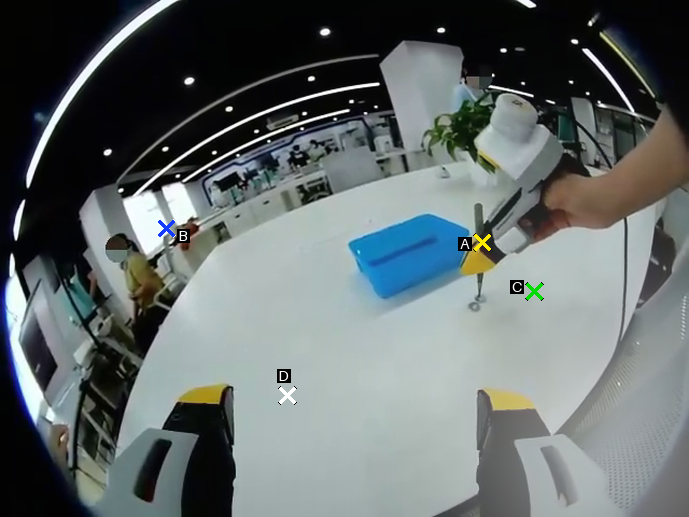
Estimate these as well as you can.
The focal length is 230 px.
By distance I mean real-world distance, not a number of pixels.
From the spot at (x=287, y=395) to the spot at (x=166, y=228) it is 644.3 centimetres.
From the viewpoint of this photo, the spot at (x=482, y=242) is 20.2 centimetres away.
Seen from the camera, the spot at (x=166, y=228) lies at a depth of 420.9 centimetres.
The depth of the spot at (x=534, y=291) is 24.0 centimetres.
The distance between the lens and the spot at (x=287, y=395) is 22.8 centimetres.
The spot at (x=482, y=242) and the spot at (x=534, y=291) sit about 13.1 centimetres from each other.
